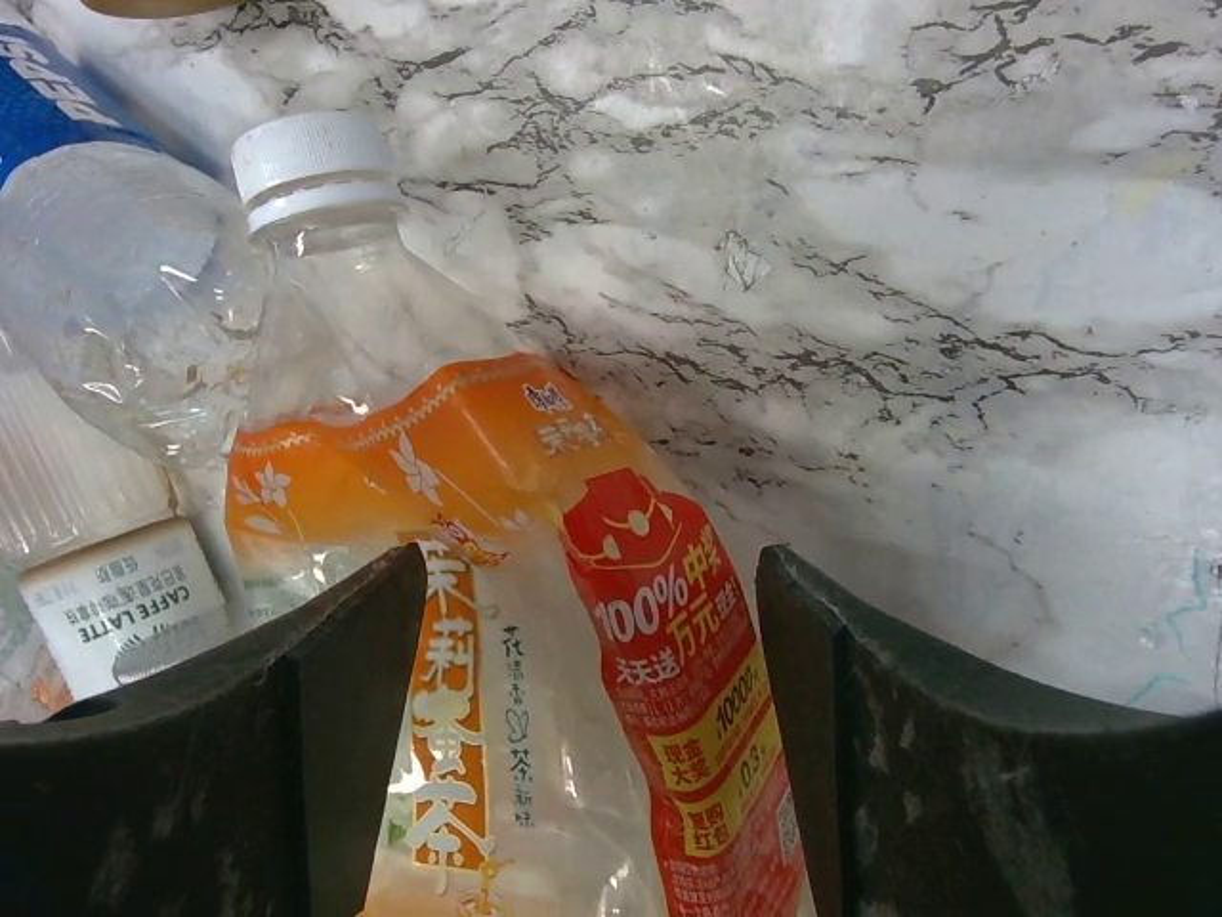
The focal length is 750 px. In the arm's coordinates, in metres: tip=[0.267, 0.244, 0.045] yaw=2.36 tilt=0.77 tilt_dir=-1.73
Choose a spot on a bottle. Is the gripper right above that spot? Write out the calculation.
Bottle: at (134, 300)
Where the gripper would land: (587, 562)
Error right in the image: about -0.111 m
Error up in the image: about 0.052 m
Image right, in the arm's axes = (cos(yaw), sin(yaw)) = (cos(2.36), sin(2.36)) = (-0.710, 0.704)
Image up, in the arm's axes = (-sin(yaw), cos(yaw)) = (-0.704, -0.710)
Move = error right * image right + error up * image up = -0.111 * (-0.710, 0.704) + 0.052 * (-0.704, -0.710) = (0.042, -0.115) m
Target = tip + move = (0.267, 0.244) + (0.042, -0.115) = (0.309, 0.129) m
Distance to move = sqrt(0.042^2 + (-0.115)^2) = 0.122 m
Lined up (within 0.02 m)? 0.122 >= 0.02, so no
